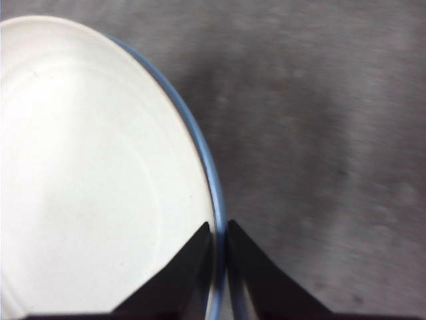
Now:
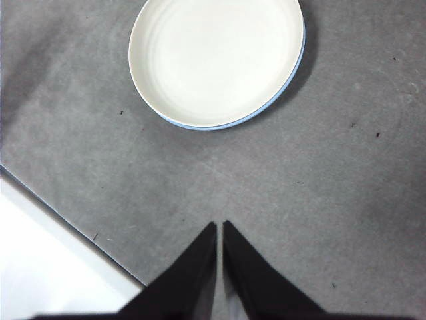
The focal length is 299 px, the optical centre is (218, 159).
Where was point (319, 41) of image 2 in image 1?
[242, 165]
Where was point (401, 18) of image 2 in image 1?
[336, 112]
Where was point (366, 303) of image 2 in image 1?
out of view
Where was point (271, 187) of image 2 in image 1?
out of view
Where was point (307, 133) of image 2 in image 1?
hidden
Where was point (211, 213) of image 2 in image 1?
out of view
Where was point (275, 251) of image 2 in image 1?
out of view
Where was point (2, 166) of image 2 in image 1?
out of view
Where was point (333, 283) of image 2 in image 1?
out of view
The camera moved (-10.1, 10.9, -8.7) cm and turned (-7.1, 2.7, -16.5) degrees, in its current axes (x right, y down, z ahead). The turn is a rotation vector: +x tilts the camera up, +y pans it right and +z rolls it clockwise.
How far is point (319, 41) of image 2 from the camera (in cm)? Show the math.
Same point in image 1: (242, 165)
Lens distortion: small
With the camera's turn undone = (242, 165) rotated by (7.1, -2.7, 16.5) degrees = (231, 133)
Disparity in y = 133 - 41 = 92 px
Pixels from centre = 133 - 159 = -26 px
Depth = (focal length * move down - pixels from centre * move ahead) / disparity = (299 * 10.9 - (-26) * (-8.7)) / 92 = (3259.1 - 226.2) / 92 = 3032.9 / 92 = 33.0 cm
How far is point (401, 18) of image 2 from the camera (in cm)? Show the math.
Same point in image 1: (336, 112)
Lens distortion: small
With the camera's turn undone = (336, 112) rotated by (7.1, -2.7, 16.5) degrees = (336, 109)
Disparity in y = 109 - 18 = 91 px
Pixels from centre = 109 - 159 = -50 px
Depth = (focal length * move down - pixels from centre * move ahead) / disparity = (299 * 10.9 - (-50) * (-8.7)) / 91 = (3259.1 - 435) / 91 = 2824.1 / 91 = 31.0 cm
